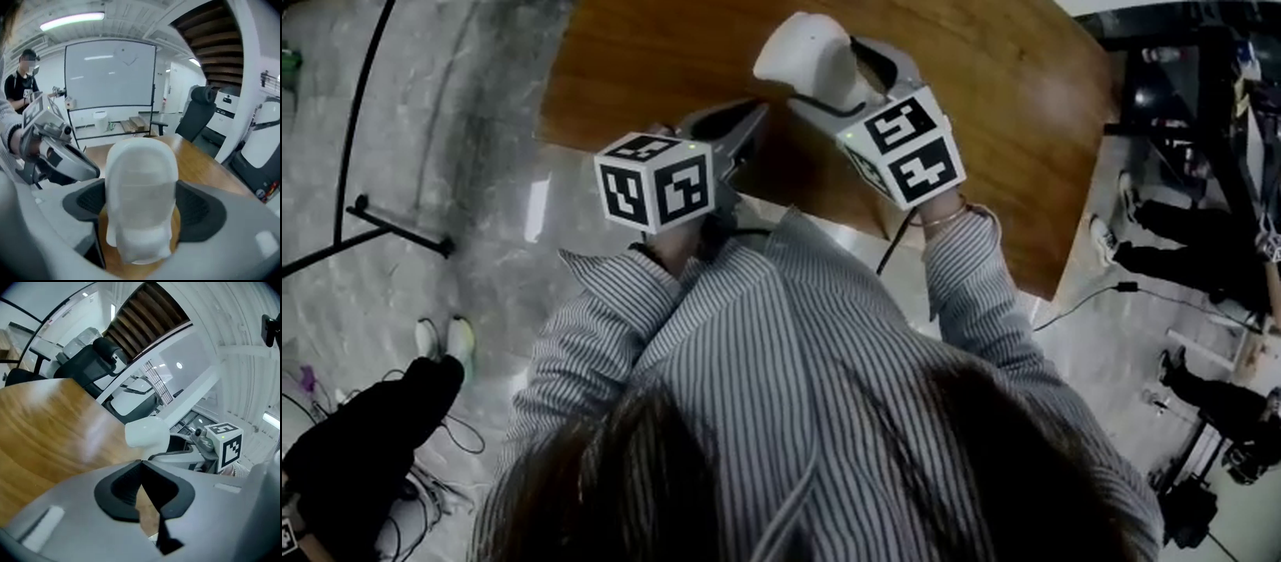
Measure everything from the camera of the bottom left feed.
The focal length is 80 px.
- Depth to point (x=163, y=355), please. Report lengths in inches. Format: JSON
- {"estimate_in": 212.8}
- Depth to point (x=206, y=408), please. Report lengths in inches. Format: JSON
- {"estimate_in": 217.1}
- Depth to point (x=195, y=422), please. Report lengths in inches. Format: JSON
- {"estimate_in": 237.1}
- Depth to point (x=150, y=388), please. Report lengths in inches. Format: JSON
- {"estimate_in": 55.4}
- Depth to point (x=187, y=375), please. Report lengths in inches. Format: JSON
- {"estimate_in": 197.9}
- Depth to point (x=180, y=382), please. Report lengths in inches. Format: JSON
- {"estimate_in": 242.6}
